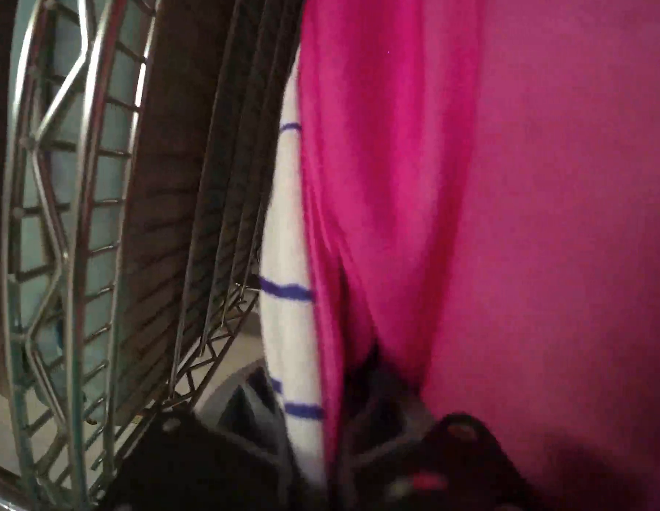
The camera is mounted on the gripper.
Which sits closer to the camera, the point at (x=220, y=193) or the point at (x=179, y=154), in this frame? The point at (x=179, y=154).
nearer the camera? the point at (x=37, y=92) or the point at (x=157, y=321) The point at (x=37, y=92).
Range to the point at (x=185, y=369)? 30.8 centimeters.
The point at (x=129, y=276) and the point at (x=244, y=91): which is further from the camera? The point at (x=244, y=91).
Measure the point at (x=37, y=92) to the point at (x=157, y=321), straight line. 16.5 centimeters.
